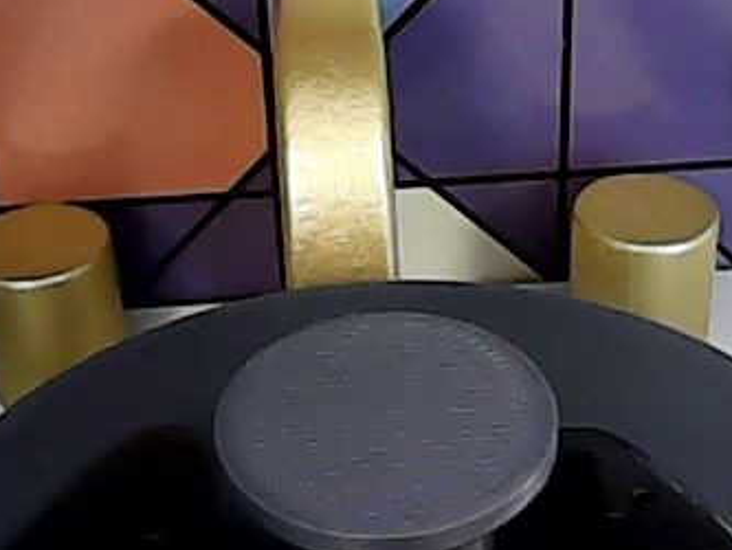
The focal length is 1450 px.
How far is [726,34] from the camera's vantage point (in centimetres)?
28.4

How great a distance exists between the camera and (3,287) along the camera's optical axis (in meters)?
0.259

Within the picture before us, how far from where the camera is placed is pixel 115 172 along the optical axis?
0.957ft

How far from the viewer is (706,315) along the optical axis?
0.921 ft

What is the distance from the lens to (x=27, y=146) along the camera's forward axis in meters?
0.287

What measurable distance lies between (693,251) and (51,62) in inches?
5.03

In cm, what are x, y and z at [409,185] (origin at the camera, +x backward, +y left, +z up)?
(-29.8, -0.9, 1.8)

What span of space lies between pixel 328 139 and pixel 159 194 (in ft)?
0.333

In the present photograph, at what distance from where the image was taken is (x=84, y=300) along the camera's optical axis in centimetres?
26.6

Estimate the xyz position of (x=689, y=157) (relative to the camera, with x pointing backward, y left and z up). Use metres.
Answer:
(-0.300, -0.068, 0.025)

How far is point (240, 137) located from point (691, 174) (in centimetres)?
9.5

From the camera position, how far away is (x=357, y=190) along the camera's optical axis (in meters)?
0.202

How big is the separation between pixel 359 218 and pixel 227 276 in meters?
0.108

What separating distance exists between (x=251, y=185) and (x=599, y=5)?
0.258 ft

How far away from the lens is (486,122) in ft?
0.955

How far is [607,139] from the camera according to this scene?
0.971 feet

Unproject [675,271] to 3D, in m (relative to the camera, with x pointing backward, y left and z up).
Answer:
(-0.267, -0.058, 0.000)

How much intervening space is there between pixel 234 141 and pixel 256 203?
1.5cm
